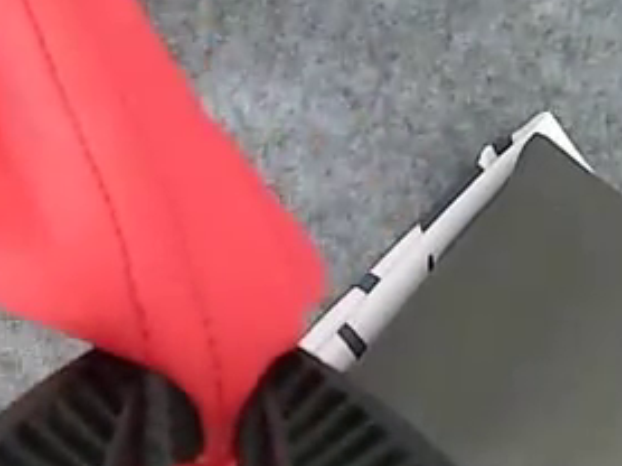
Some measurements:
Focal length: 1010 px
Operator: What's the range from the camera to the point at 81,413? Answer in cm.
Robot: Roughly 11.3 centimetres.
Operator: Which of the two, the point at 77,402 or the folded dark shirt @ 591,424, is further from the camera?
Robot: The folded dark shirt @ 591,424.
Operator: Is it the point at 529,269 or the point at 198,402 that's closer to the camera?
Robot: The point at 198,402.
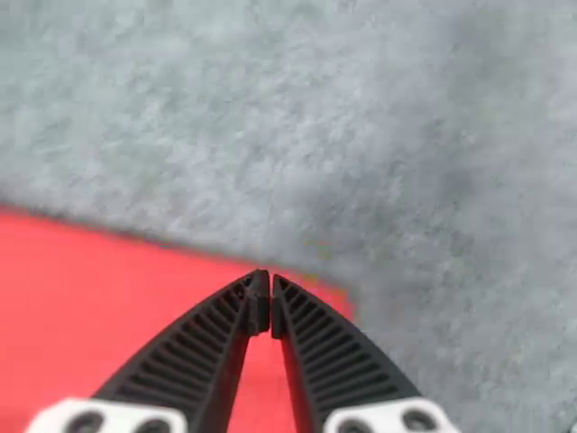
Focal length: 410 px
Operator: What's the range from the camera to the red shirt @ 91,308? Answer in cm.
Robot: Roughly 15.4 centimetres.
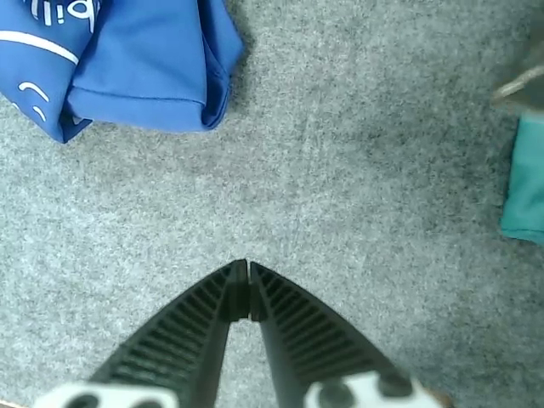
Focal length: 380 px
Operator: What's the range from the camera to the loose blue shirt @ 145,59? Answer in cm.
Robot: Roughly 19.6 centimetres.
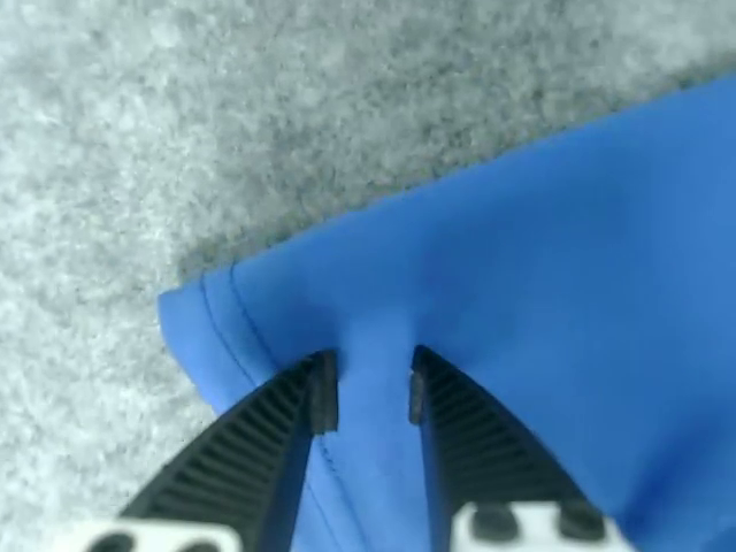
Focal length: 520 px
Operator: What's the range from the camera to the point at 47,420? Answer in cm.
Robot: Roughly 13.6 centimetres.
